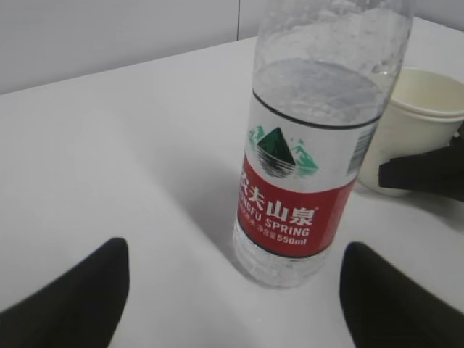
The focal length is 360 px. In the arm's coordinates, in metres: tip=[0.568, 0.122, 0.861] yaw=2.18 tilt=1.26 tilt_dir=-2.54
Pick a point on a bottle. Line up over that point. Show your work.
Bottle: at (329, 57)
Spot straight below the gripper: below the picture
Offset right in the picture ≈ 0.033 m
Offset up in the picture ≈ 0.058 m
Picture right, in the arm's axes = (cos(yaw), sin(yaw)) = (cos(2.18), sin(2.18)) = (-0.572, 0.820)
Picture up, in the arm's axes = (-sin(yaw), cos(yaw)) = (-0.820, -0.572)
Move = offset right * picture right + offset up * picture up = 0.033 * (-0.572, 0.820) + 0.058 * (-0.820, -0.572) = (-0.066, -0.006) m
New position = tip + move = (0.568, 0.122) + (-0.066, -0.006) = (0.502, 0.116) m
Length of the move = sqrt((-0.066)^2 + (-0.006)^2) = 0.066 m
Already lined up (within 0.02 m)? 0.066 >= 0.02, so no
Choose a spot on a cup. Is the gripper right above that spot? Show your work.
Cup: at (419, 122)
Spot straight below the gripper: below the picture
Offset right in the picture ≈ 0.131 m
Offset up in the picture ≈ 0.144 m
Picture right, in the arm's axes = (cos(yaw), sin(yaw)) = (cos(2.18), sin(2.18)) = (-0.572, 0.820)
Picture up, in the arm's axes = (-sin(yaw), cos(yaw)) = (-0.820, -0.572)
Move = offset right * picture right + offset up * picture up = 0.131 * (-0.572, 0.820) + 0.144 * (-0.820, -0.572) = (-0.193, 0.025) m
New position = tip + move = (0.568, 0.122) + (-0.193, 0.025) = (0.375, 0.147) m
Length of the move = sqrt((-0.193)^2 + 0.025^2) = 0.195 m
Lined up (within 0.02 m)? 0.195 >= 0.02, so no
